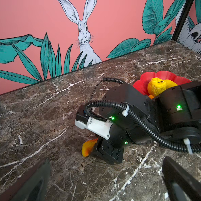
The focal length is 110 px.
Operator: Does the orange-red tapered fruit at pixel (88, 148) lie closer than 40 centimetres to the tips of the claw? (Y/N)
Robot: Y
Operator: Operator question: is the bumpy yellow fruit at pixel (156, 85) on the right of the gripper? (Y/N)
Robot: Y
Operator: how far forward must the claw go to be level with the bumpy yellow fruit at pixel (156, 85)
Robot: The bumpy yellow fruit at pixel (156, 85): 0.343 metres.
